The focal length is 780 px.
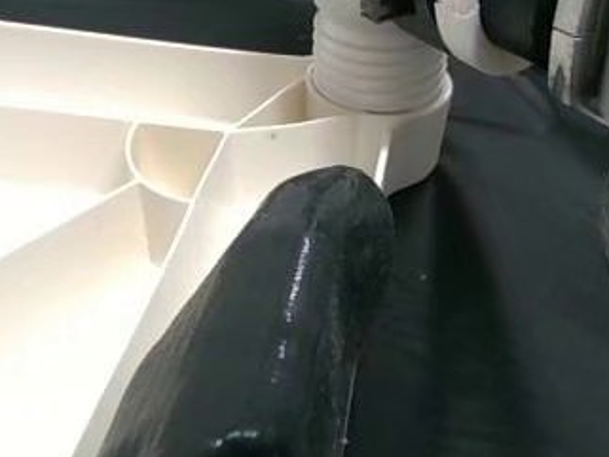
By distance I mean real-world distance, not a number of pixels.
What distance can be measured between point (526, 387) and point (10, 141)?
204 mm

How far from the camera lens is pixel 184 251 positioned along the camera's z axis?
0.249m

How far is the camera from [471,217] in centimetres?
31.2

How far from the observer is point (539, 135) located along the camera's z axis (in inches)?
13.96

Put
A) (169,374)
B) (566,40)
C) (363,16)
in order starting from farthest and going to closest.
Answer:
1. (363,16)
2. (566,40)
3. (169,374)

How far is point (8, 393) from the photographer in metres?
0.237

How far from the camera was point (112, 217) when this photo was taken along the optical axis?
26.7 cm

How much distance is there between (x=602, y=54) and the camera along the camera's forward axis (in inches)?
7.21

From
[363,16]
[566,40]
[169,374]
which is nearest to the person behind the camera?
[169,374]

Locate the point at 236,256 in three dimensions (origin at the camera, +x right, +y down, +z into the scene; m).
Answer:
(-0.006, 0.002, 0.076)

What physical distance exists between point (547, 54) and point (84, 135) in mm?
174

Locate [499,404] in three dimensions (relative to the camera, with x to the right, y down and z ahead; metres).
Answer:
(0.061, 0.055, 0.244)

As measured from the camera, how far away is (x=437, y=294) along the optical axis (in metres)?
0.279

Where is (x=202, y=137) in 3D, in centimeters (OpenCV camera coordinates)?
(-3.6, -3.3, 28.8)

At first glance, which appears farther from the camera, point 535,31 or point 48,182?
point 48,182

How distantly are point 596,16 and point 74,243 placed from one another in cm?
17.1

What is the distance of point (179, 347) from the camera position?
6.8 cm

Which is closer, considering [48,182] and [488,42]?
[488,42]

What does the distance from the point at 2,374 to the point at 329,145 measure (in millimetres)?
128

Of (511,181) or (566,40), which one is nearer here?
(566,40)

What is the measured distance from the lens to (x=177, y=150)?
0.953 ft

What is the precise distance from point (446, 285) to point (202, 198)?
0.093 m

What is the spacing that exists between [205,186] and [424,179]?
0.111m
